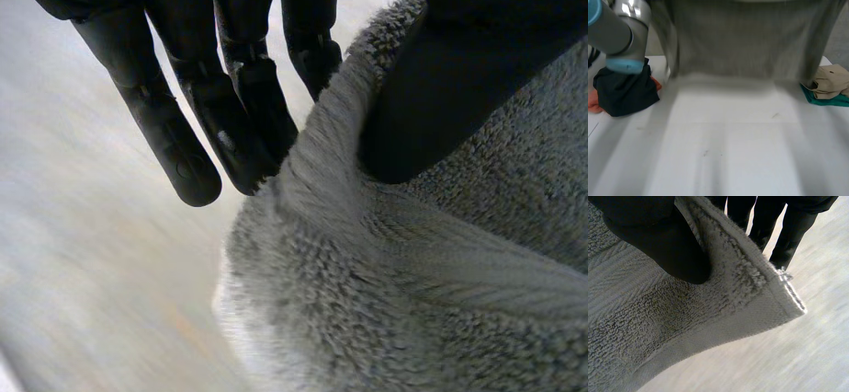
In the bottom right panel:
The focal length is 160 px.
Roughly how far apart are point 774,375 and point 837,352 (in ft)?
0.852

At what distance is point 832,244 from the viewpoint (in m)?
0.608

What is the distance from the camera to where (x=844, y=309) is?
600 mm

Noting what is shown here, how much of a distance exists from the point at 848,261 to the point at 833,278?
9.6 centimetres

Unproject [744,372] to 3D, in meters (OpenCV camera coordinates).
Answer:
(0.092, 0.265, 0.528)

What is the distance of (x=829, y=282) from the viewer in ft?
1.958

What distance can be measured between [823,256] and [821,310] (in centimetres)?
20.1

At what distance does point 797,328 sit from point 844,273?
286 mm

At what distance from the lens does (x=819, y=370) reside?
1.866 ft

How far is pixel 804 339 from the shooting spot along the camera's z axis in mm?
568

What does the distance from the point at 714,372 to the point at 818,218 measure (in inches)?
26.52

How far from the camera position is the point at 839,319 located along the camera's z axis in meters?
0.594

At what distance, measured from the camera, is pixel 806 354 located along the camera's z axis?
56.6 centimetres

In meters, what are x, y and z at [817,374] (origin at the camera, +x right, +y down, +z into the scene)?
(0.357, 0.292, 0.567)

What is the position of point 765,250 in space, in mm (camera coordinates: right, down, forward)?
(173, -148, 568)

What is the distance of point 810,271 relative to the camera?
23.12 inches

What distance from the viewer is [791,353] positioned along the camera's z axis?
55.8 cm

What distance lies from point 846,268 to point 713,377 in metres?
0.633
